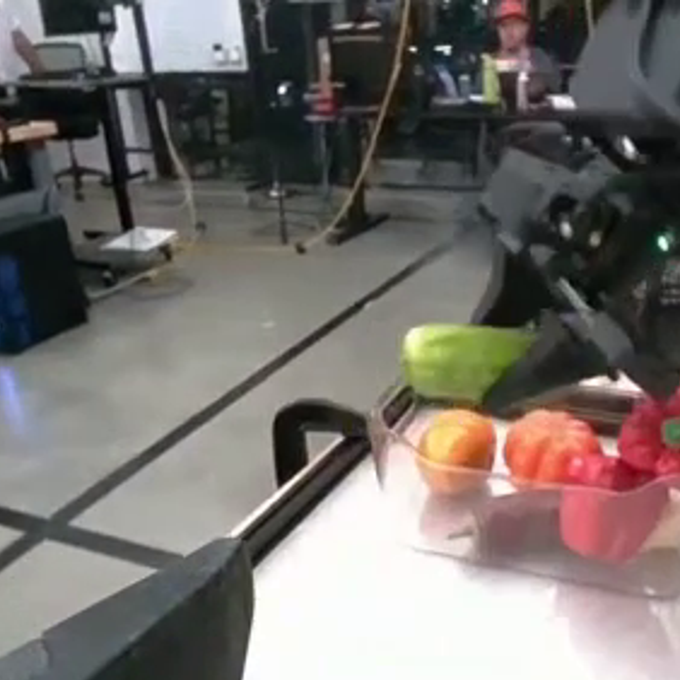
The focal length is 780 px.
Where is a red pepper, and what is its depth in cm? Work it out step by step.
Location: (616, 497)
Edges: (583, 556), (629, 465)
Span in pixels = √((629 − 583)² + (556 − 465)²) = 102 px
Physical span ≈ 7.1 cm
Distance from the camera = focal length × physical span ÷ span in pixels = 780 × 7.1 ÷ 102 = 54.3 cm
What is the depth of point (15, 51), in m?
3.526
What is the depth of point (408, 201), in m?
4.924
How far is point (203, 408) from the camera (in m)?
2.720
